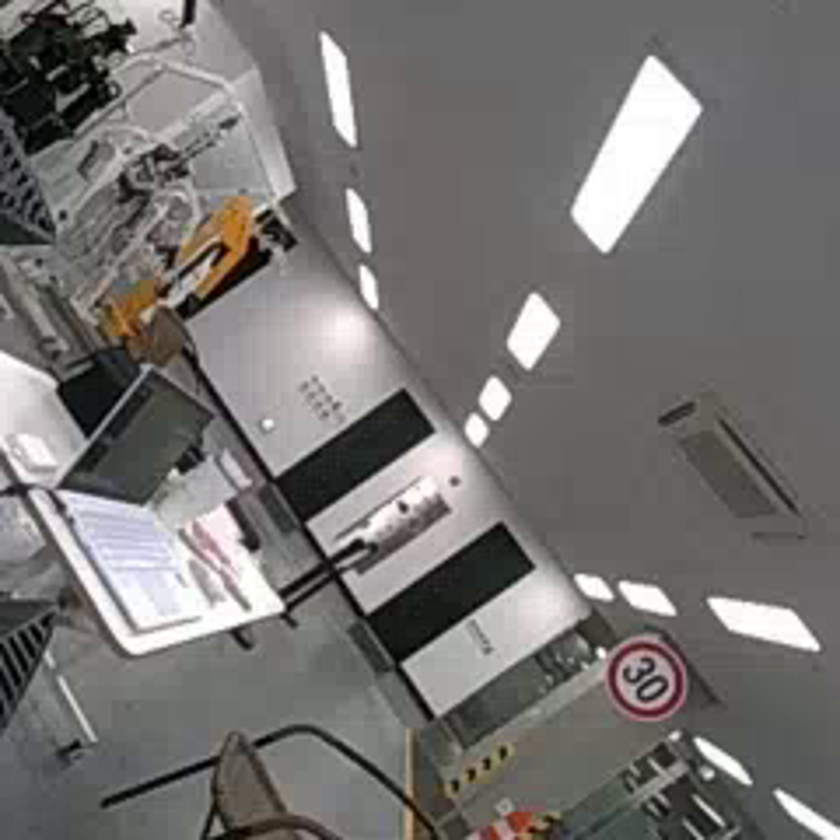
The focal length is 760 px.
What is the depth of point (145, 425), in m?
1.222
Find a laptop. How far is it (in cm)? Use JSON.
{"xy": [155, 421], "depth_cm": 124.3}
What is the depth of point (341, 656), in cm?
736.2
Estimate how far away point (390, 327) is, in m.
8.714
